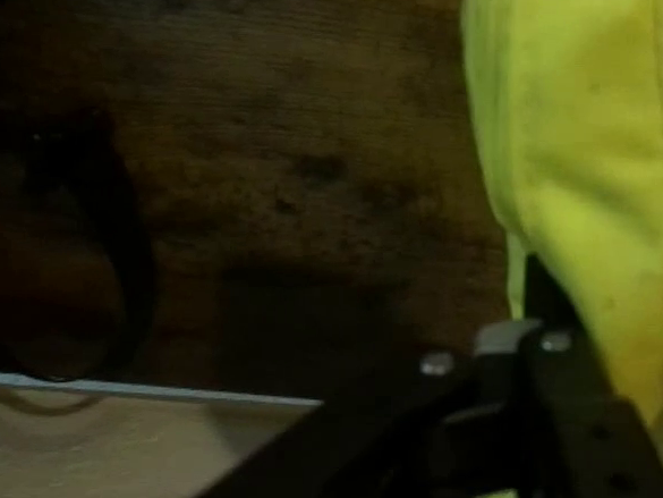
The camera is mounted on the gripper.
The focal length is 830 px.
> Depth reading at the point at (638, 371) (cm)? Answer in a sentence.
The point at (638, 371) lies at roughly 12 cm from the camera.
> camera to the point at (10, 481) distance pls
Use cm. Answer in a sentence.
The point at (10, 481) is at a depth of 39 cm.
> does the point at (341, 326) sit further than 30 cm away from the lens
yes
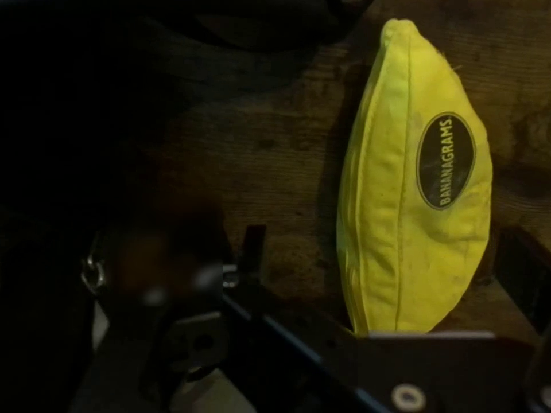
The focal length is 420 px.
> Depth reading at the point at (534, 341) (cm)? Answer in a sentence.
The point at (534, 341) lies at roughly 31 cm from the camera.
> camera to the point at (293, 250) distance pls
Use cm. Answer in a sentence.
The point at (293, 250) is at a depth of 29 cm.
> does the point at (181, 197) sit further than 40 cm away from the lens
no
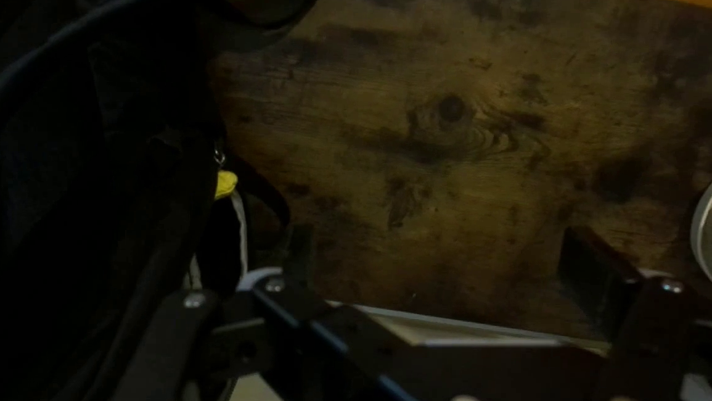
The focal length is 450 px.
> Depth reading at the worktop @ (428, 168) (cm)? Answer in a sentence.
The worktop @ (428, 168) lies at roughly 45 cm from the camera.
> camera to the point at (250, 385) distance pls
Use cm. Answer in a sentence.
The point at (250, 385) is at a depth of 38 cm.
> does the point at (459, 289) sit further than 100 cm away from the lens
no
